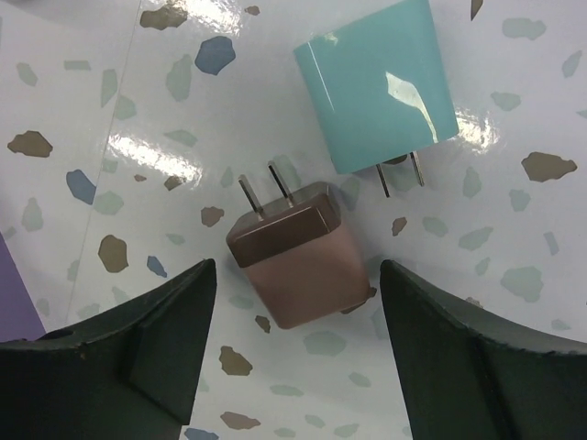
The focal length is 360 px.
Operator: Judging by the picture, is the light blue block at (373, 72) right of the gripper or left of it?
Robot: right
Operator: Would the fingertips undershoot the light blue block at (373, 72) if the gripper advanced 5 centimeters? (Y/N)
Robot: N
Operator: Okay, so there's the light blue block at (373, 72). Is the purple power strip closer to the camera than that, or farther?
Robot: farther
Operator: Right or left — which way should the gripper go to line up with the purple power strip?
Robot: left
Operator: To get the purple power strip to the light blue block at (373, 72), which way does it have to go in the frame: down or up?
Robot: up
